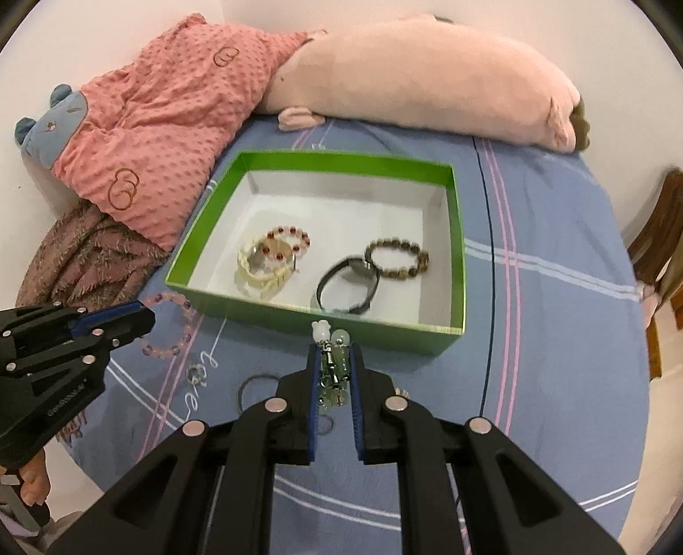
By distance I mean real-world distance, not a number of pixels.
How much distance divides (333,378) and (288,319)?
12.9 centimetres

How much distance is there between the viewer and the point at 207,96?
0.357 m

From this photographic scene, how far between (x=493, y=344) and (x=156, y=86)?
0.636 metres

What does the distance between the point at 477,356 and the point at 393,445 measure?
22.4 cm

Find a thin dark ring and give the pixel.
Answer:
(257, 389)

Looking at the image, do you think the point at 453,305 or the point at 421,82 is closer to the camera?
the point at 453,305

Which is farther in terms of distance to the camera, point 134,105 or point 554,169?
point 554,169

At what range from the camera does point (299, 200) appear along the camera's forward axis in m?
0.362

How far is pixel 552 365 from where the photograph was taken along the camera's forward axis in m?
0.230

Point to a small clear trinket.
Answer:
(195, 374)

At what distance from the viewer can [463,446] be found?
0.061 meters

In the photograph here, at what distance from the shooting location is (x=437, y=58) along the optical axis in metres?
0.326

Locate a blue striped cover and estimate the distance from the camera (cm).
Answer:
[541, 269], 29.1 cm

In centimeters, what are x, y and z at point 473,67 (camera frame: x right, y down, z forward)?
(22.1, -35.1, 31.6)

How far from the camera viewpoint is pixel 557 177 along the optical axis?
38.4 centimetres

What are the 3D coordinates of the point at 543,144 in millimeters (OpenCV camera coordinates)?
(434, -287, 413)

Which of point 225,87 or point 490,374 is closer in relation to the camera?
point 490,374

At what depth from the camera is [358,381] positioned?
0.091 metres

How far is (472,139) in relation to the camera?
43.5cm
